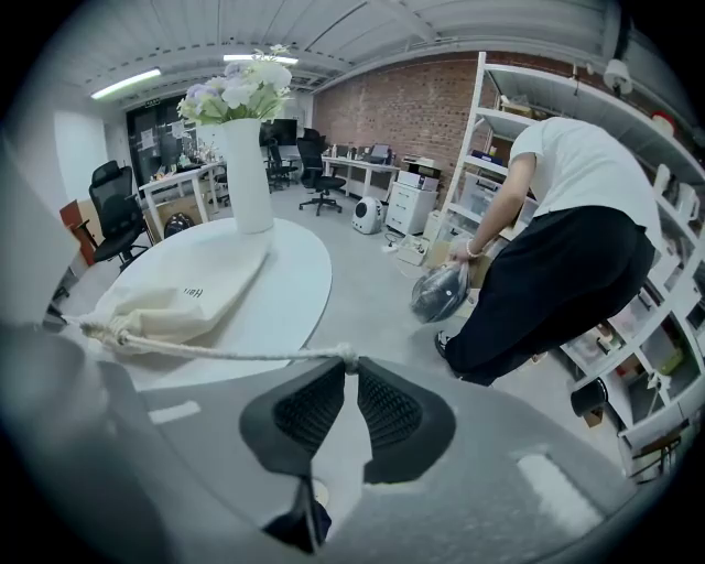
what is distance of point [343, 338] to the camera
I need it in m. Roughly is fine. Tell me briefly. 0.9 m or so.
I need the actual distance from point [419, 256] to point [409, 214], not the on-screen one. I need it in m. Roughly is fine. Tell me briefly. 0.6 m or so.
Depth reading at point [278, 140]? I need it in m. Roughly is fine. Tell me briefly. Close to 3.4 m.
Tell me: point [358, 294] or point [409, 214], which is nearer the camera? Tell me briefly. Point [358, 294], it seems.
Which of point [215, 337] and point [419, 256] is at the front, depth-wise? Tell me briefly. Pretty sure it's point [215, 337].
Depth to point [458, 141], please. I need it in m. Roughly is fine. Tell me briefly. Roughly 1.4 m from the viewpoint.
how far is point [278, 140] from point [343, 338] in real life
I need it in m. Roughly is fine. Tell me briefly. Just about 5.0 m.
